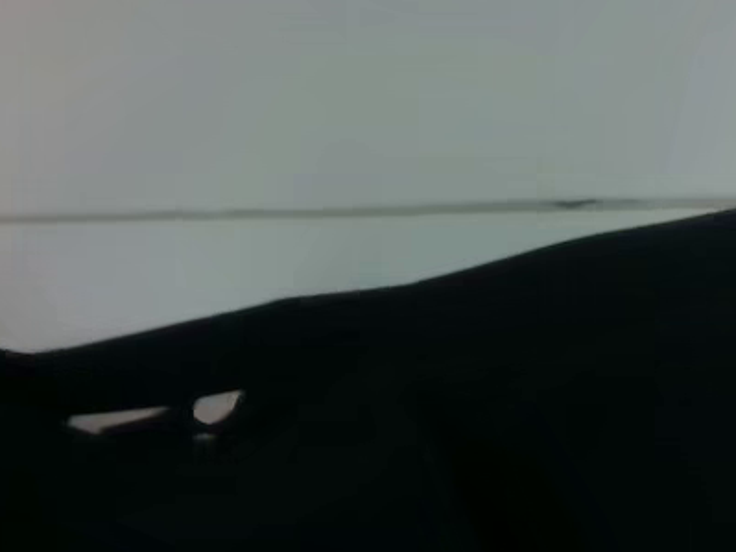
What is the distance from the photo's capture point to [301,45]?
41.1 centimetres

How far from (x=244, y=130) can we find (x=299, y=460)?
145mm

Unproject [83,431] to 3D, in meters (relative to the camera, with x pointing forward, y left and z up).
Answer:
(0.326, 0.081, -0.044)

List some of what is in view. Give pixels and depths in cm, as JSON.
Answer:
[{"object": "shirt", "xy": [438, 504], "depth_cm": 26.1}]

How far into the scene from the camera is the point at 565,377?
0.270 meters

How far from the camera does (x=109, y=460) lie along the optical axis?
1.020ft

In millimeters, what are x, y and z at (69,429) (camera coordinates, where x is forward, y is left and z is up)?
(326, 85, -44)

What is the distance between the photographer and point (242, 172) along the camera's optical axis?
0.375 m

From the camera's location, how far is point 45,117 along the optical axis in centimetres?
43.8

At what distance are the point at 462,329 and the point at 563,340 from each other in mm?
29

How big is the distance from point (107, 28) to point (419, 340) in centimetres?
23.6

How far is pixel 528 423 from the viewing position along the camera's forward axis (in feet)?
0.871

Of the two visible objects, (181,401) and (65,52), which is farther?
(65,52)

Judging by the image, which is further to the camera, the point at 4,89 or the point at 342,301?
the point at 4,89

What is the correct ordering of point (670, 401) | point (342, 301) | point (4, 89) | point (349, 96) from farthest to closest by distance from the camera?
point (4, 89)
point (349, 96)
point (342, 301)
point (670, 401)

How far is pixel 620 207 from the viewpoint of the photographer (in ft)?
1.010

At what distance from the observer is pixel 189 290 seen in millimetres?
346

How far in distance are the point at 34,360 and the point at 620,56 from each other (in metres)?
0.203
